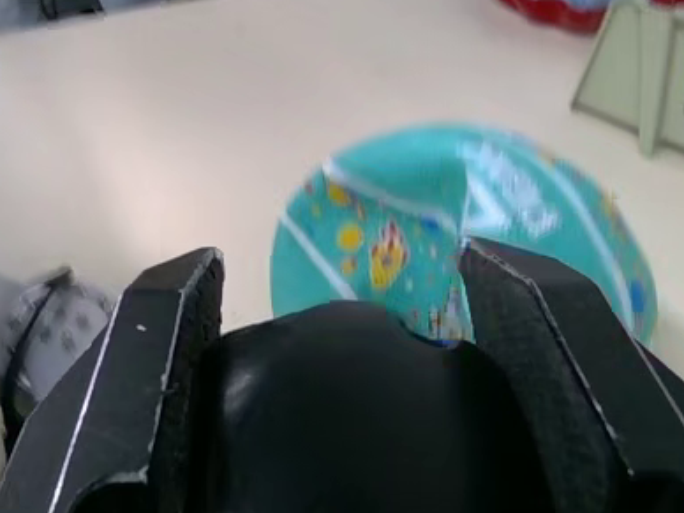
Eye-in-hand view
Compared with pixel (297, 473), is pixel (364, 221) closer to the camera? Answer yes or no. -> No.
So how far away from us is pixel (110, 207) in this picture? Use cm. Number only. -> 49.6
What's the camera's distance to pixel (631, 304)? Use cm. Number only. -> 27.0
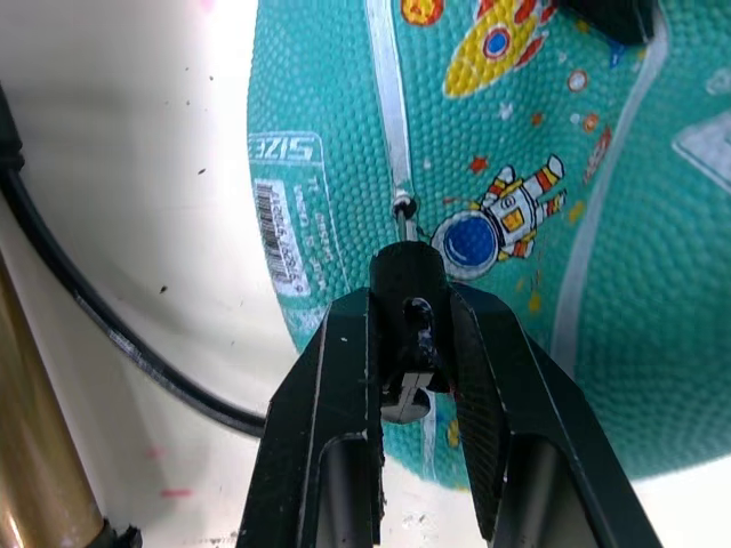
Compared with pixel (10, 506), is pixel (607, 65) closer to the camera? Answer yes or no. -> Yes.
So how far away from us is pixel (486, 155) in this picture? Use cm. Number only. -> 10.4
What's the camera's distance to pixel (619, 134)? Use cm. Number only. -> 9.3
